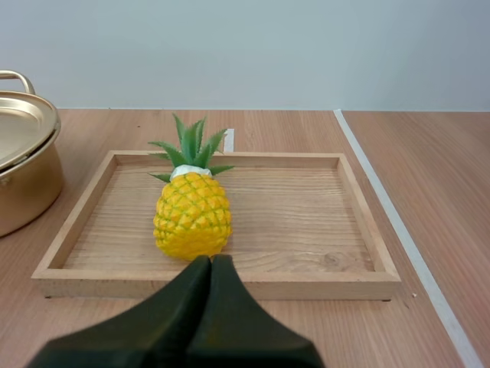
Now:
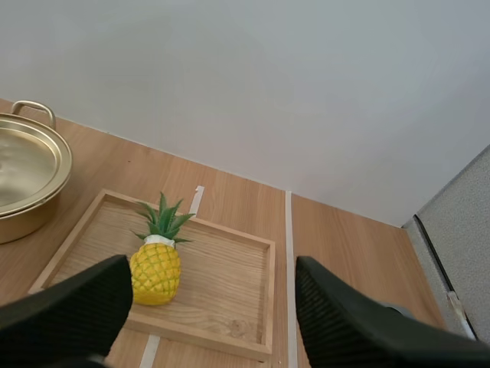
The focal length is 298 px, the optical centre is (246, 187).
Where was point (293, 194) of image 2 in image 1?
[344, 111]
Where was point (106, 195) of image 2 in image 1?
[115, 157]
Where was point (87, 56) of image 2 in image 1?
[53, 14]
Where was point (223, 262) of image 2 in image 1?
[284, 193]
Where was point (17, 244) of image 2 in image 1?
[20, 235]
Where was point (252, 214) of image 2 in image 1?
[301, 140]
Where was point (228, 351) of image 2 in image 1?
[333, 295]
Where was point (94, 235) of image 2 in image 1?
[111, 202]
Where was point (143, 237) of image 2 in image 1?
[168, 177]
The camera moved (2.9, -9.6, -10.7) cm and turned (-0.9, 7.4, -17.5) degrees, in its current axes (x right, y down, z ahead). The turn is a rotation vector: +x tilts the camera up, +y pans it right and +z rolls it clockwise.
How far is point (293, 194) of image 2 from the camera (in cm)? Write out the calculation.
In image 1: (344, 111)
Lens distortion: small
Corrected for the turn = (344, 111) rotated by (0.9, -7.4, 17.5) degrees = (322, 135)
Disparity in y = 135 - 194 = -59 px
Pixels from centre = 135 - 187 = -52 px
Depth = (focal length * move down - pixels from centre * move ahead) / disparity = (298 * (-9.6) - (-52) * (-10.7)) / (-59) = (-2860.8 - 556.4) / (-59) = -3417.2 / (-59) = 57.9 cm
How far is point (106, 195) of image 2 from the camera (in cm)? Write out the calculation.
In image 1: (115, 157)
Lens distortion: small
Corrected for the turn = (115, 157) rotated by (0.9, -7.4, 17.5) degrees = (84, 103)
Disparity in y = 103 - 195 = -92 px
Pixels from centre = 103 - 187 = -84 px
Depth = (focal length * move down - pixels from centre * move ahead) / disparity = (298 * (-9.6) - (-84) * (-10.7)) / (-92) = (-2860.8 - 898.8) / (-92) = -3759.6 / (-92) = 40.9 cm
